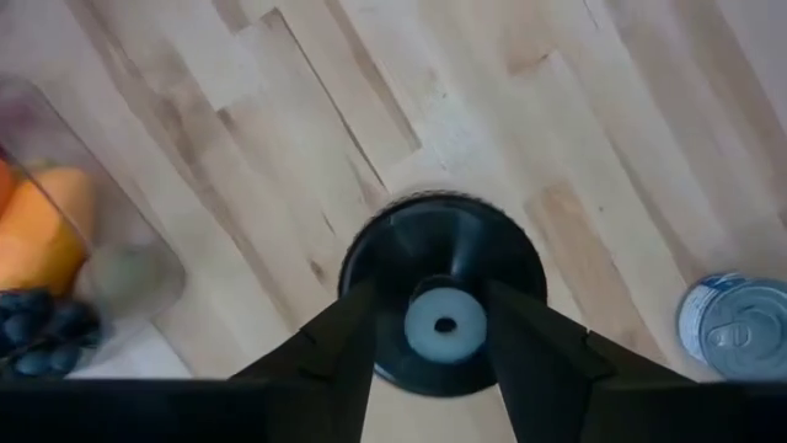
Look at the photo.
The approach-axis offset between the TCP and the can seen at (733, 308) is 0.164 m.
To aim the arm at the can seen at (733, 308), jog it 0.245 m right and 0.106 m down.
